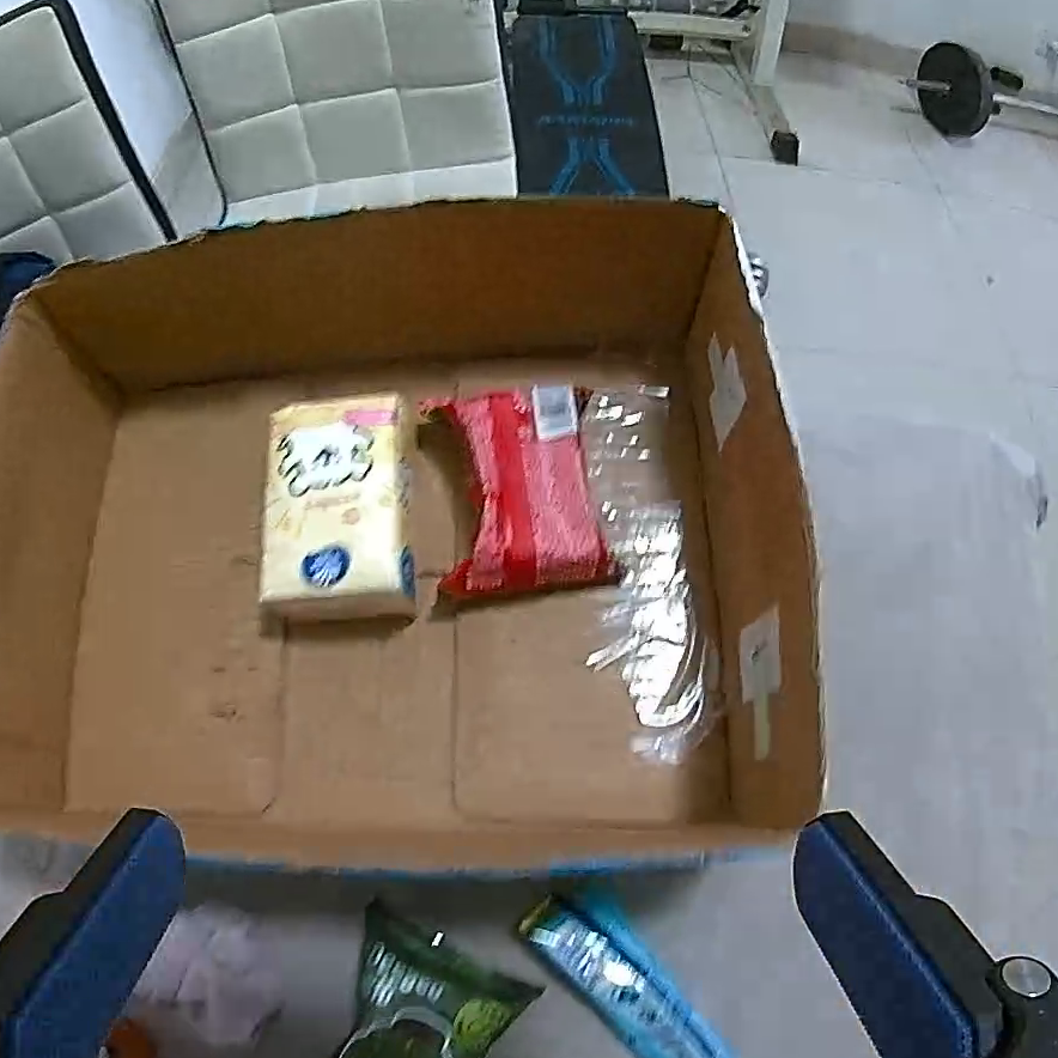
1. Estimate the actual length of the yellow tissue pack @ x=335, y=552. Reply in plain English.
The overall length of the yellow tissue pack @ x=335, y=552 works out to 9 cm.
2. Q: distance between the green wipes pack @ x=429, y=1005 and the yellow tissue pack @ x=335, y=552? Reply in plain English.
The direct distance between the green wipes pack @ x=429, y=1005 and the yellow tissue pack @ x=335, y=552 works out to 18 cm.
3. Let me know the depth of the cardboard box @ x=103, y=664. Reply in plain English.
Looking through the camera, the cardboard box @ x=103, y=664 is about 31 cm away.
